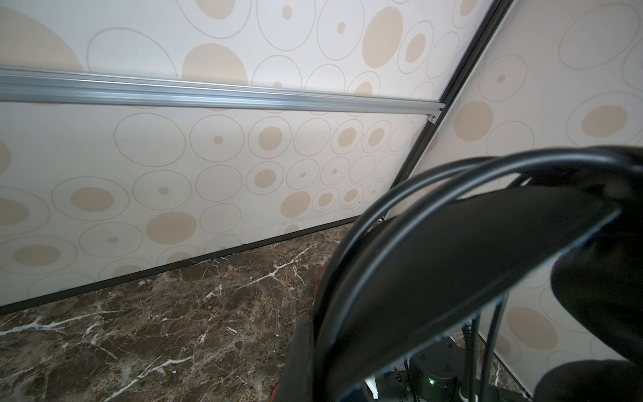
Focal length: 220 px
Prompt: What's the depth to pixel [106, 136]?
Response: 36.9 cm

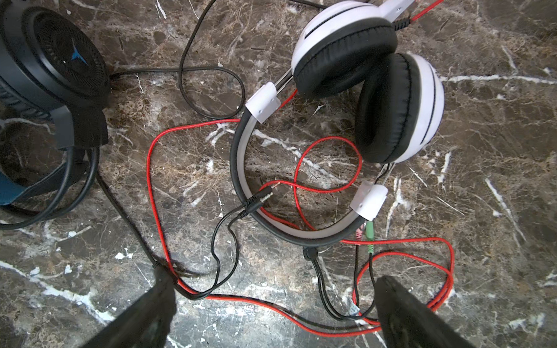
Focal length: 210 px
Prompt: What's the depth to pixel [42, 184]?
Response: 20.6 cm

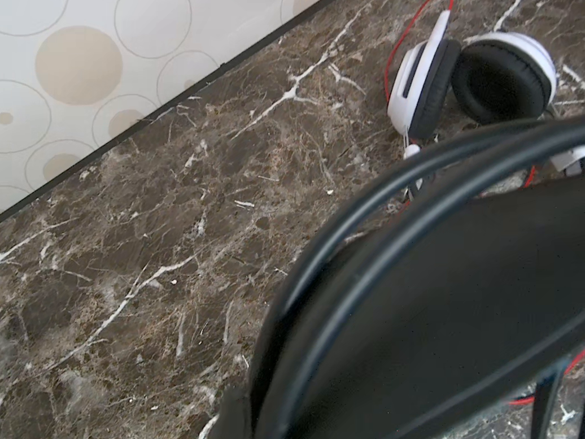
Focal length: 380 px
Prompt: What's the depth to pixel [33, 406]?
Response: 40.7 cm

